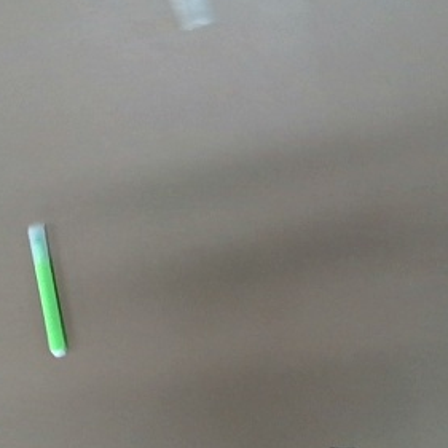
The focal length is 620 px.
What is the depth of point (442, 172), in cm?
52.2
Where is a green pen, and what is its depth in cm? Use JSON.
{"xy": [39, 233], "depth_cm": 58.1}
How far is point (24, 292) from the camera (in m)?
0.601
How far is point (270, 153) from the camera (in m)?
0.535
